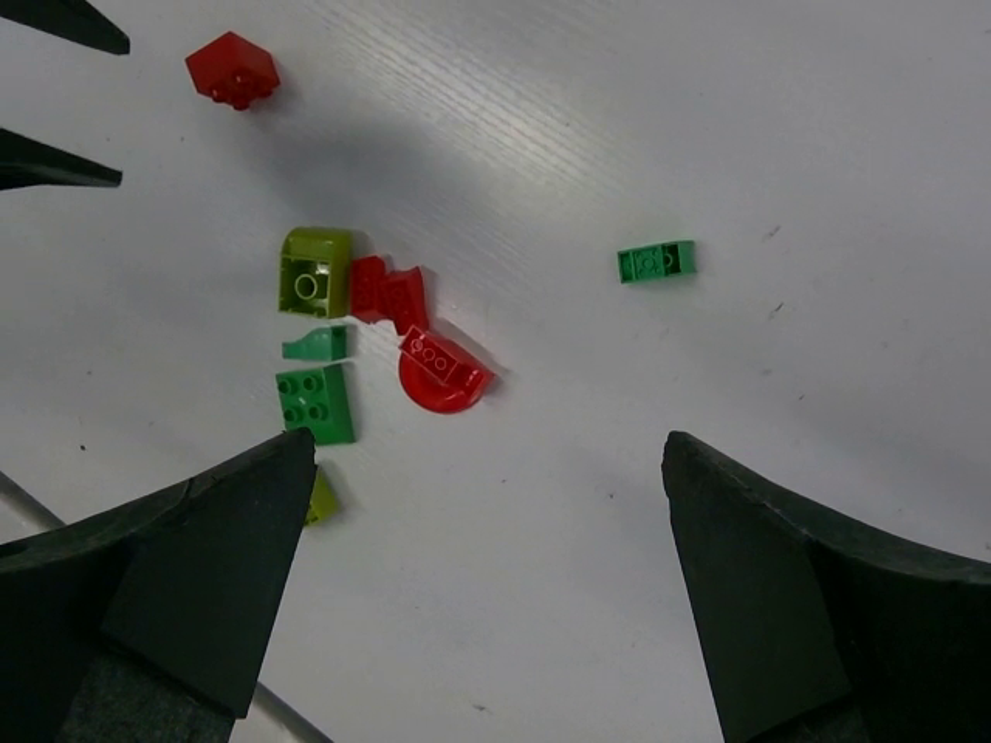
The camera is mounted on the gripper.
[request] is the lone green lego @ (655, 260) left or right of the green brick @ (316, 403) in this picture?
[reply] right
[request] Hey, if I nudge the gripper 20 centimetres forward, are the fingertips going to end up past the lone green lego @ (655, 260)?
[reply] yes
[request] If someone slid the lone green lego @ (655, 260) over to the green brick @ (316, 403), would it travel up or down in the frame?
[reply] down
